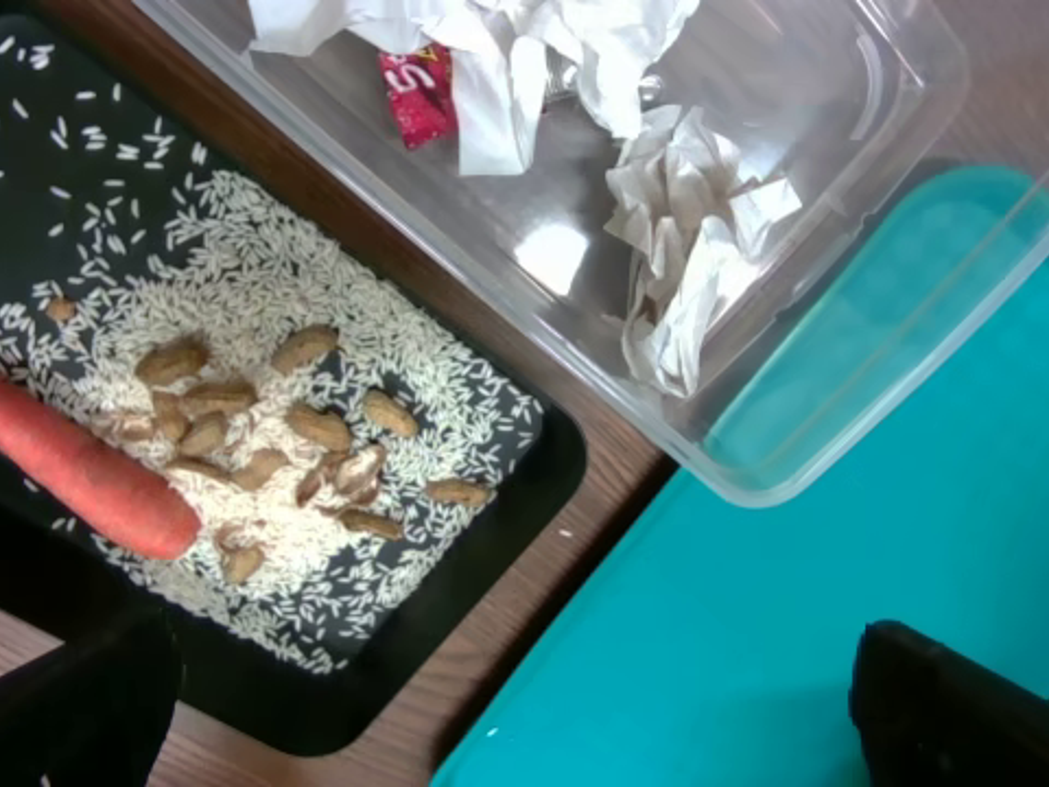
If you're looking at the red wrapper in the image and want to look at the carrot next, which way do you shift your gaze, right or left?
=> left
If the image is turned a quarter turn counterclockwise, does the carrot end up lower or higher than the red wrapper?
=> lower
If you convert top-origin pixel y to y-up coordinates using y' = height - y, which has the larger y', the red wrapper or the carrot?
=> the red wrapper
